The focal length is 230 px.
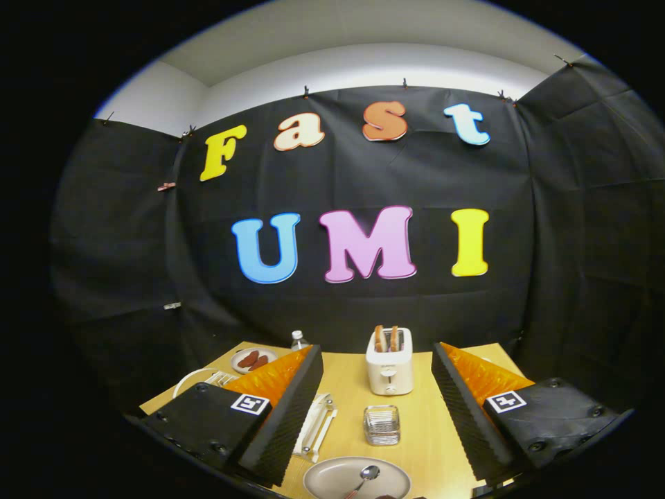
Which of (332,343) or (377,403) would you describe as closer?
(377,403)

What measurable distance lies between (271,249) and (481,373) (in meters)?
0.893

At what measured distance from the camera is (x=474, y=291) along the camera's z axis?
2.469 ft

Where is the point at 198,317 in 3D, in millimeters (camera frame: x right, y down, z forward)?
(-716, 379, 976)

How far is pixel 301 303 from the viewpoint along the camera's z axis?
2.918 ft

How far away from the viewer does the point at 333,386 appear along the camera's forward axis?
58.3 cm

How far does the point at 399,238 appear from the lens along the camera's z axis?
80.5cm

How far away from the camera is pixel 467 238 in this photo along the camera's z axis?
75.4 centimetres

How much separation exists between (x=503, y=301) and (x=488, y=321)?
122 millimetres

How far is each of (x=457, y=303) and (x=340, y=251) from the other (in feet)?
1.691

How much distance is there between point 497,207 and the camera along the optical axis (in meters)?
0.722

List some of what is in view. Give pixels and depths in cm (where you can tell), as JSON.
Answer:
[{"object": "wire basket", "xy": [382, 424]}, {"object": "dish rack", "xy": [316, 428]}, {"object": "plate", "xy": [327, 480]}, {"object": "wooden table", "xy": [427, 433]}, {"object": "spoon", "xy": [366, 475]}, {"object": "toaster", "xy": [389, 361], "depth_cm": 47.7}]

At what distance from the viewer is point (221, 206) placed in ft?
3.171

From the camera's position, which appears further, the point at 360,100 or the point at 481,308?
the point at 360,100

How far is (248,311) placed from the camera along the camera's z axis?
94.7 centimetres

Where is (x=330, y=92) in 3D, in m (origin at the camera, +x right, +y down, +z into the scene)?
(-0.069, -0.871, 0.851)

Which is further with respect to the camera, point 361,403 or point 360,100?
point 360,100

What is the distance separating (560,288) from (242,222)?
1.373m
